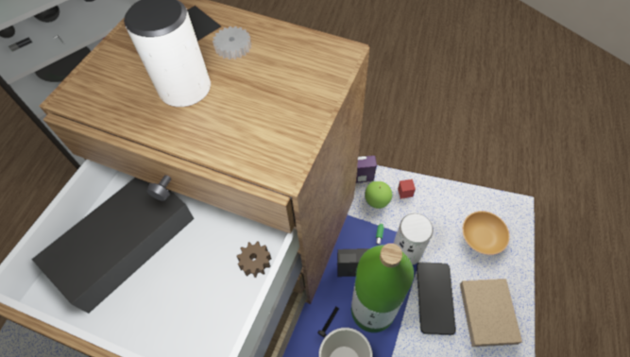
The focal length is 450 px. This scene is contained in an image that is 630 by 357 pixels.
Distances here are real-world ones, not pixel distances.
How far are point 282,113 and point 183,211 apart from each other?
21.6cm

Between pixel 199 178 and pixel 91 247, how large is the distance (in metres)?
0.204

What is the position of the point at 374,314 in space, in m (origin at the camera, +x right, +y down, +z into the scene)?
(0.100, 0.226, 0.751)

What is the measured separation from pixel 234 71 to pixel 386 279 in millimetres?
363

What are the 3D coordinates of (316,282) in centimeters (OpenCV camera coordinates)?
(0.4, 20.5, 88.8)

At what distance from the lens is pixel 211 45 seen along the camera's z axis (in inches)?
24.87

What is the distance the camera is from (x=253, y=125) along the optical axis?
1.836ft

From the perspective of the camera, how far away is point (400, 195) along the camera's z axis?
100.7 centimetres

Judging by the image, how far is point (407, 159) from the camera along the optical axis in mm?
2184

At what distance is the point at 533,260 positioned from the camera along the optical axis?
93.6cm

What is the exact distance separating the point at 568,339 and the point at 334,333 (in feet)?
4.590

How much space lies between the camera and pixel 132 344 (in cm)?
60.7

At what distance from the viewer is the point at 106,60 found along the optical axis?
0.621 meters

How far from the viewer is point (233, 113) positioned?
56.9 centimetres

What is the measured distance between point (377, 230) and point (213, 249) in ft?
1.352

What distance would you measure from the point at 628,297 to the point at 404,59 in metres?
1.598

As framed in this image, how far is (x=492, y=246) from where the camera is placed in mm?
950

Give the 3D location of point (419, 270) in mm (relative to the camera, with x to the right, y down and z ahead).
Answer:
(218, 191, 924)
